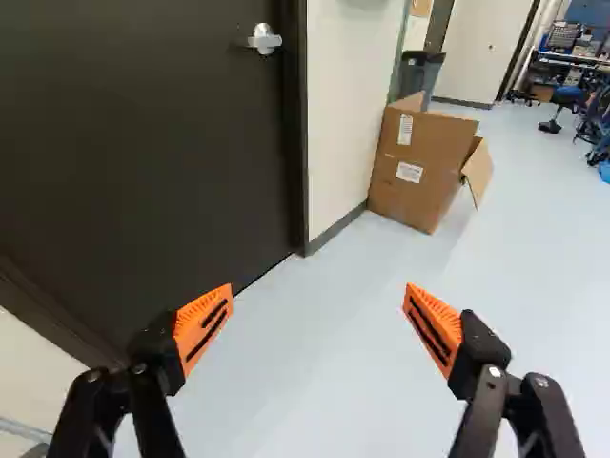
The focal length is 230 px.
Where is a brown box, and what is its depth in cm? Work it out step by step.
Pixel: (425, 166)
Endpoints: (404, 224), (449, 114)
Span in the image = sqrt((449 - 404)^2 + (224 - 114)^2) = 119 px
Physical span: about 68.3 cm
Distance = focal length * physical span / span in the image = 230 * 68.3 / 119 = 132.0 cm
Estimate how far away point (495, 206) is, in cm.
175.5
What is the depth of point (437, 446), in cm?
67.6
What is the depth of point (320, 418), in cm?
72.7
